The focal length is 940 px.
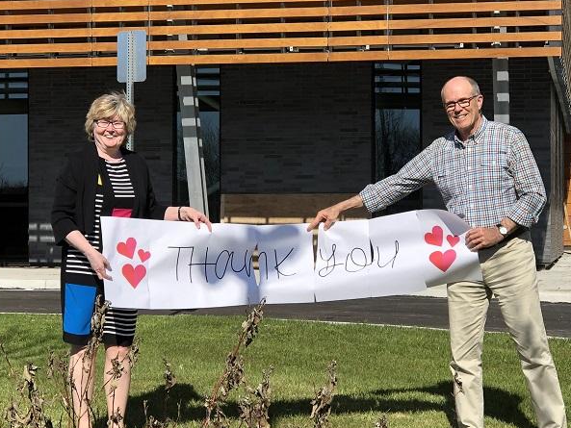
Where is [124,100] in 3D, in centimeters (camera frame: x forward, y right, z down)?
(506, -87, -61)

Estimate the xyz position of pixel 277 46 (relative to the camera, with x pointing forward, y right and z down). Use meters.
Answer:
(17.98, -0.15, -3.21)

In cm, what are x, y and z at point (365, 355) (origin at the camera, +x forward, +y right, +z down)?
(891, 76, 135)

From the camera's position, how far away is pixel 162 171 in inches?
880

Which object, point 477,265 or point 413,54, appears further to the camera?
point 413,54

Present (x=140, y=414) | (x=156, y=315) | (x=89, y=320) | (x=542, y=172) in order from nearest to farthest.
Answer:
(x=89, y=320)
(x=140, y=414)
(x=156, y=315)
(x=542, y=172)

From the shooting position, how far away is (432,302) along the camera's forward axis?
14832 mm

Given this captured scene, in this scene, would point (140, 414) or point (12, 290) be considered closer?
point (140, 414)

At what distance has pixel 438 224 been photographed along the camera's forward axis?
18.5 feet

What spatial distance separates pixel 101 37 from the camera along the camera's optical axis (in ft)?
63.3

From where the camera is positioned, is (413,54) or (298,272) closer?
(298,272)

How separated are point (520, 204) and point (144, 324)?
22.4 ft

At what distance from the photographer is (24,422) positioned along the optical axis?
2.52 m

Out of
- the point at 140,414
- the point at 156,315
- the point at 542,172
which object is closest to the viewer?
the point at 140,414

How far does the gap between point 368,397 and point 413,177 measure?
6.25 feet

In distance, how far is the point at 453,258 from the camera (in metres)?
5.50

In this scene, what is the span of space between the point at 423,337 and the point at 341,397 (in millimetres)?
3425

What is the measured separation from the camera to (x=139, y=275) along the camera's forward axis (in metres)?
5.28

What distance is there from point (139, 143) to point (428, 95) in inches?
272

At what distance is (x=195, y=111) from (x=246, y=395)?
17057 millimetres

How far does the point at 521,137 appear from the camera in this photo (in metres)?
5.30

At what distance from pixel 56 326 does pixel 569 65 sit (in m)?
17.1

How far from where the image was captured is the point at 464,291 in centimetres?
546
